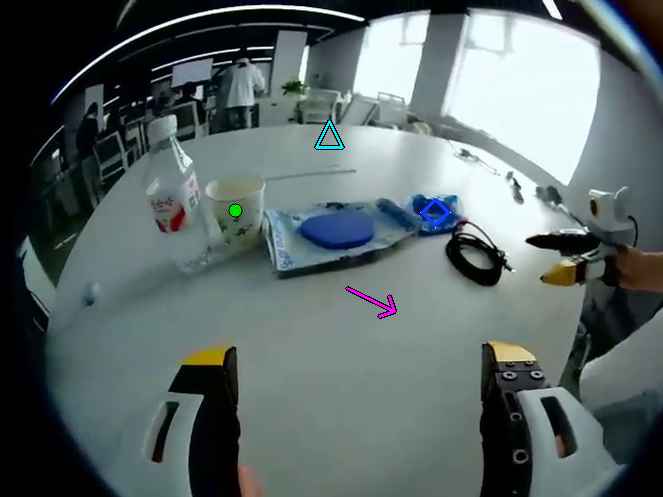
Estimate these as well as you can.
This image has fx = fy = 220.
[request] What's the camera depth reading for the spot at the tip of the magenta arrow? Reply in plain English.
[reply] It's 22.6 cm away.
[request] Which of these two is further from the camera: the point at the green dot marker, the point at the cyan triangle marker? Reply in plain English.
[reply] The point at the cyan triangle marker is more distant.
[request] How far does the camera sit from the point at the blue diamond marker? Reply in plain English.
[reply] The depth is 37.8 cm.
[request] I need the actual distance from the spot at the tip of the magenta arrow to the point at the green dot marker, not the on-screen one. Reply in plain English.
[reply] approx 20.0 cm
